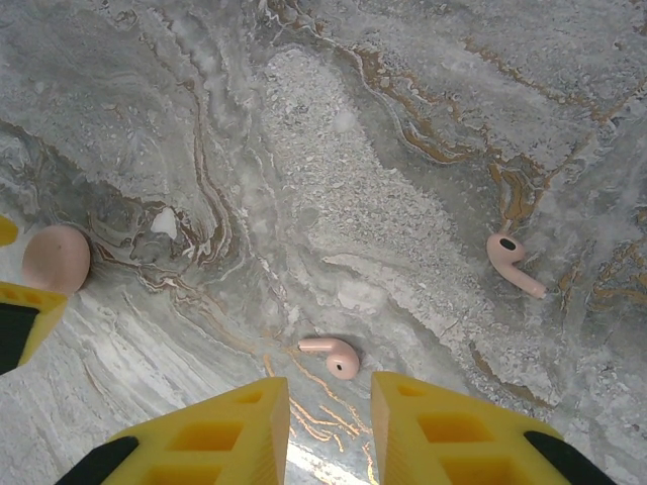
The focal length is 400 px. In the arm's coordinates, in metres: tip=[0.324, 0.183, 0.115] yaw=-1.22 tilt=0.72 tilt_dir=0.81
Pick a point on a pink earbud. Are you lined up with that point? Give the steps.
Pink earbud: pixel (506, 250)
Spot straight below the gripper: (405, 354)
Error right in the image ~ 0.048 m
Error up in the image ~ 0.043 m
Image right, in the arm's axes = (cos(yaw), sin(yaw)) = (cos(-1.22), sin(-1.22)) = (0.344, -0.939)
Image up, in the arm's axes = (-sin(yaw), cos(yaw)) = (0.939, 0.344)
Move = error right * image right + error up * image up = 0.048 * (0.344, -0.939) + 0.043 * (0.939, 0.344) = (0.057, -0.030) m
Target = tip + move = (0.324, 0.183) + (0.057, -0.030) = (0.381, 0.153) m
Distance to move = sqrt(0.057**2 + (-0.030)**2) = 0.064 m
Lined up (within 0.02 m)? 0.064 >= 0.02, so no
